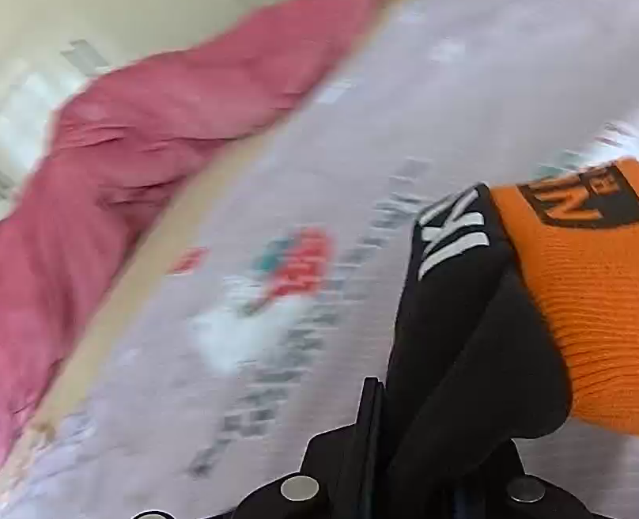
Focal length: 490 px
Prompt: From this vantage point, how far off is the point at x=342, y=346? A rough figure will do.
Response: 26 centimetres

Prompt: Which is closest to the camera between the point at x=316, y=137 and the point at x=525, y=370?
Response: the point at x=525, y=370

Prompt: Camera distance of the point at x=129, y=260? A rough figure will do.
Response: 111 centimetres

